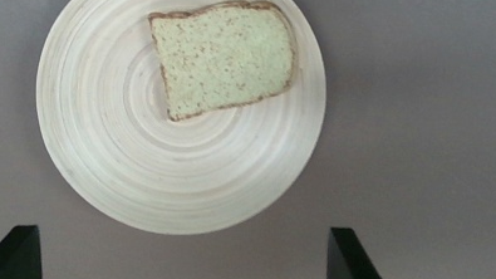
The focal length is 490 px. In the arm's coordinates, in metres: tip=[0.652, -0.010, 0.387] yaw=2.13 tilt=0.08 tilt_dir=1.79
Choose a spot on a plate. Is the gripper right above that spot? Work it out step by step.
Plate: at (199, 174)
Spot straight below the gripper: (180, 92)
Error right in the picture ~ 0.019 m
Error up in the picture ~ -0.096 m
Picture right, in the arm's axes = (cos(yaw), sin(yaw)) = (cos(2.13), sin(2.13)) = (-0.531, 0.848)
Picture up, in the arm's axes = (-sin(yaw), cos(yaw)) = (-0.848, -0.531)
Move = error right * picture right + error up * picture up = 0.019 * (-0.531, 0.848) + (-0.096) * (-0.848, -0.531) = (0.071, 0.067) m
Goal = tip + move = (0.652, -0.010) + (0.071, 0.067) = (0.723, 0.057) m
Distance to move = sqrt(0.071**2 + 0.067**2) = 0.098 m
Lined up (within 0.02 m)? 0.098 >= 0.02, so no
